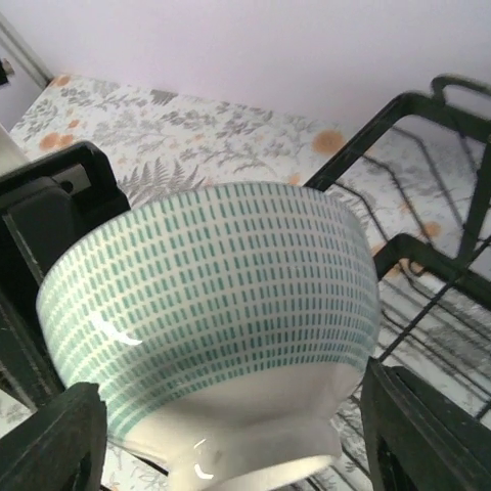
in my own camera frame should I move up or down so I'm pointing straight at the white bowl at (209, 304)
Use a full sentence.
In the wrist camera frame, the gripper points at the white bowl at (209, 304) by going up.
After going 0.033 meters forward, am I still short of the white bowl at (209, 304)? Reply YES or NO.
NO
